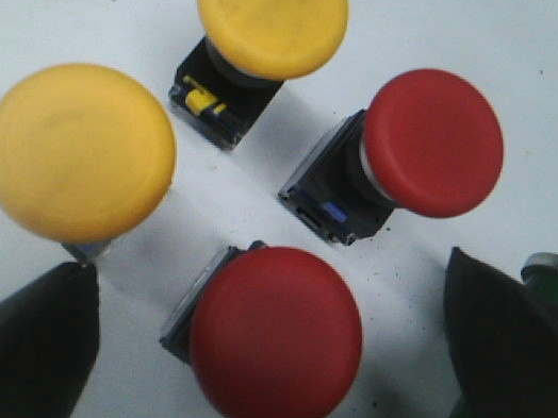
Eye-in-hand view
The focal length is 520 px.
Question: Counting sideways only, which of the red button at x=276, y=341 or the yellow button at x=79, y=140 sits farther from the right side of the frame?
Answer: the yellow button

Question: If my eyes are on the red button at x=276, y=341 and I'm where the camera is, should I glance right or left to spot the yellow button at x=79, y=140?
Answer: left

